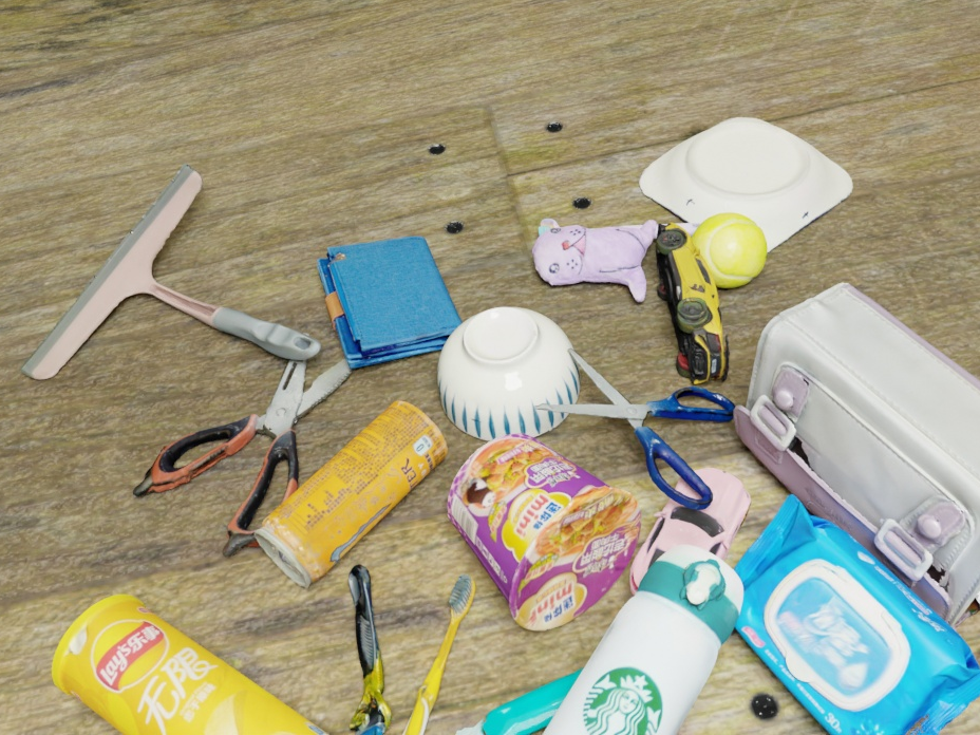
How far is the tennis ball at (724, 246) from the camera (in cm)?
82.9
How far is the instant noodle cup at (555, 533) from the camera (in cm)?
65.8
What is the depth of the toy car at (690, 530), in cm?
67.3
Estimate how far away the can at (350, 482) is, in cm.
71.0
